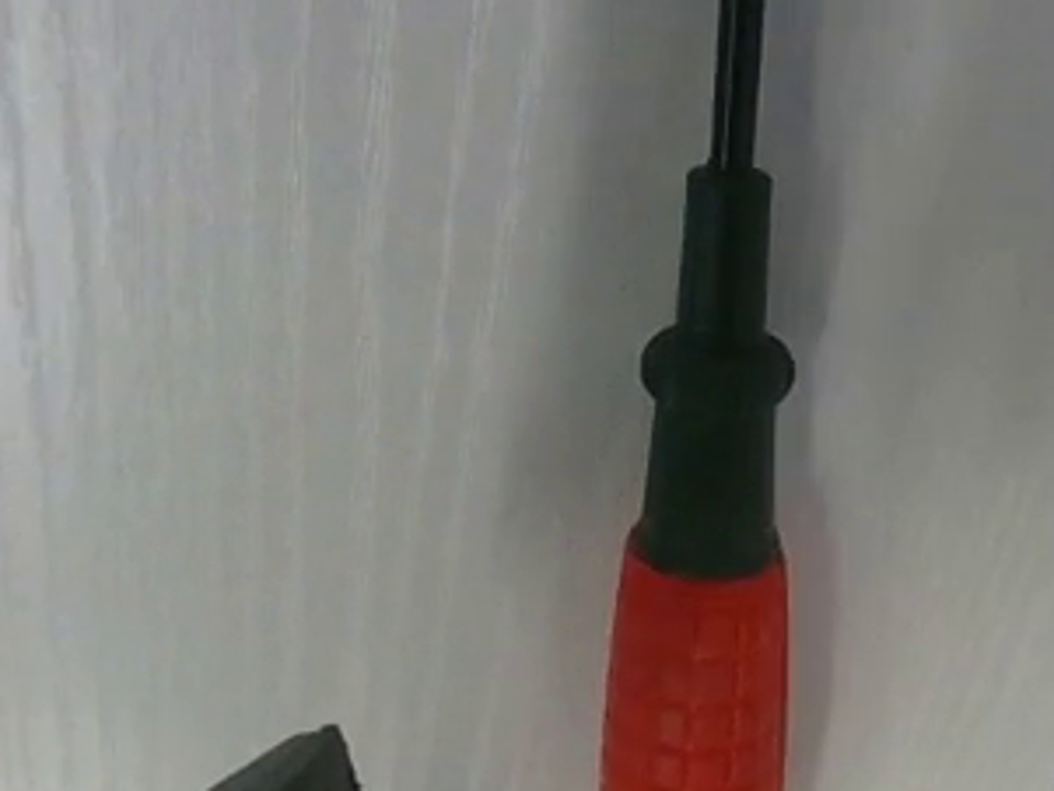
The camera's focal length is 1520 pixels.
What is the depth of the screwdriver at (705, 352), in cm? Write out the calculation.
Actual size ≈ 1.6 cm
Endpoints: (646, 348), (789, 358)
Size in the image = √((789 − 646)² + (358 − 348)²) = 143 px
Depth = focal length × actual size / size in the image = 1520 × 1.6 / 143 = 17.0 cm
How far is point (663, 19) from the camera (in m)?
0.154
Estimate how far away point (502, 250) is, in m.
0.166
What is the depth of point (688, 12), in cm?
15.4
